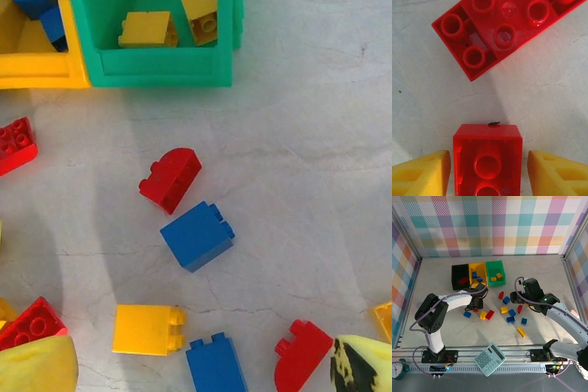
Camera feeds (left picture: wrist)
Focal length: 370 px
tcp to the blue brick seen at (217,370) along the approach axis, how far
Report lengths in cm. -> 10.6 cm
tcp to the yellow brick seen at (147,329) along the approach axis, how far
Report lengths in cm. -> 11.8 cm
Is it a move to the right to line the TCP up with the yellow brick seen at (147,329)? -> no
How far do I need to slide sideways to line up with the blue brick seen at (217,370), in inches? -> 0.4 in right
